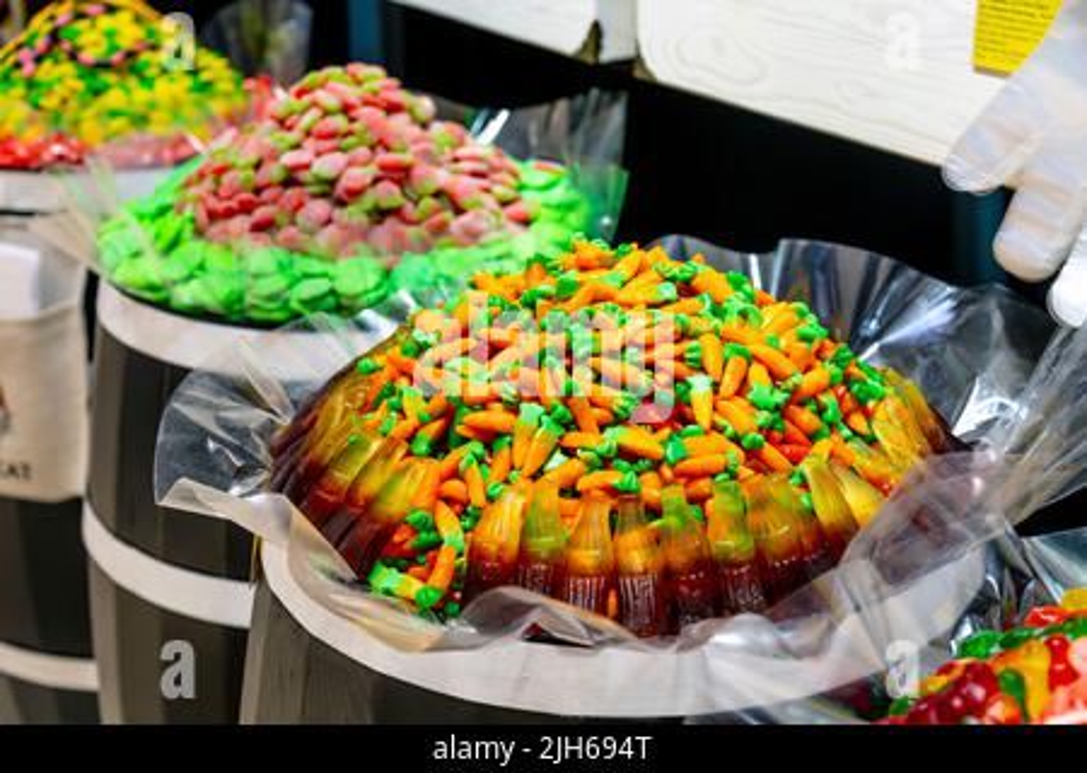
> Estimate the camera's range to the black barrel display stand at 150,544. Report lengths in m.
1.95 m.
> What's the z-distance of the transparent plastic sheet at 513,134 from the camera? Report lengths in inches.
89 in.
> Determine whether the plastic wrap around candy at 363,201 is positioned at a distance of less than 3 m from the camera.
Yes.
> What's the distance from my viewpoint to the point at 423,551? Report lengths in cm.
148 cm.
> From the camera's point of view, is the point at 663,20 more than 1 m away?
Yes.
